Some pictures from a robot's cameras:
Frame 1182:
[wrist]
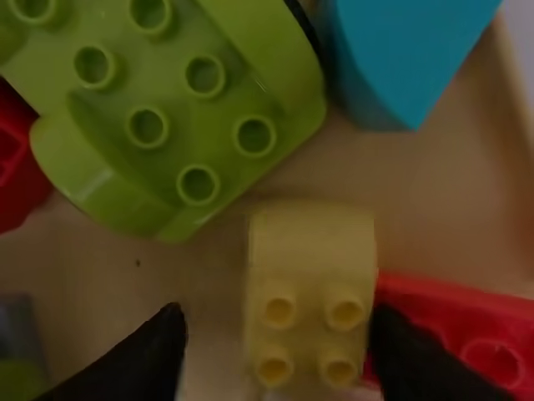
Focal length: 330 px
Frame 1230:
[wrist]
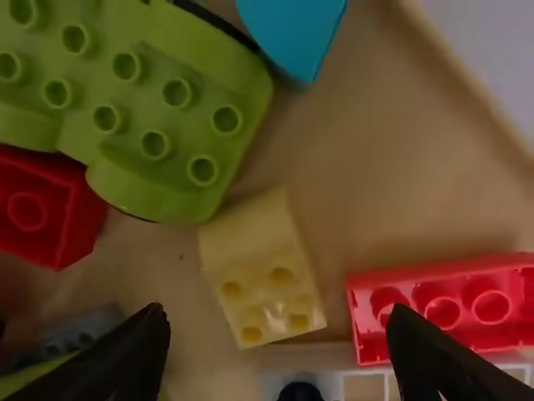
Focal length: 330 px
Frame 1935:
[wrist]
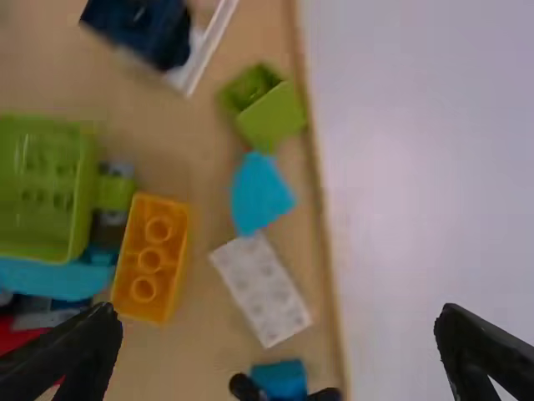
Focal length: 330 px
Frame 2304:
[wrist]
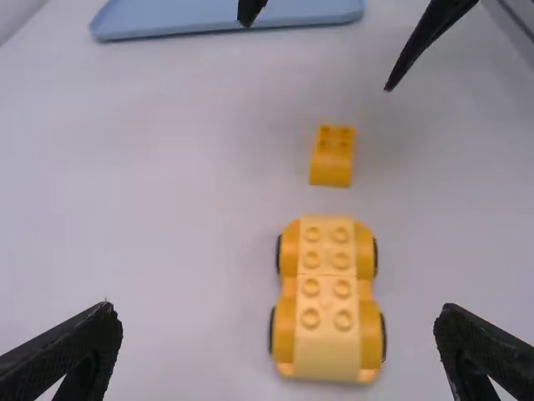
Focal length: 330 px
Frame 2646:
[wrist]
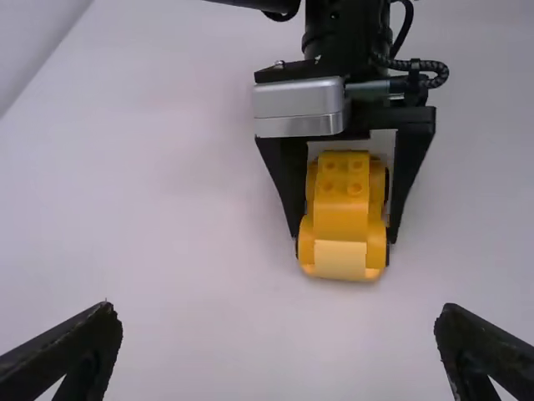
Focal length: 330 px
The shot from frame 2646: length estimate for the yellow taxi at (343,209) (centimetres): 8.2
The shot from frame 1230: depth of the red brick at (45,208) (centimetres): 10.3
